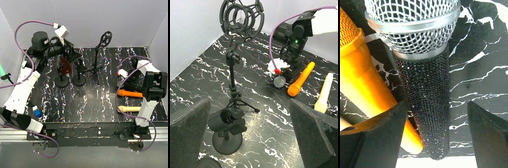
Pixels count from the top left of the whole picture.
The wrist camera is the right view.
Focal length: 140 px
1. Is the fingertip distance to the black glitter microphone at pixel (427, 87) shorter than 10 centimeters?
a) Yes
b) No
a)
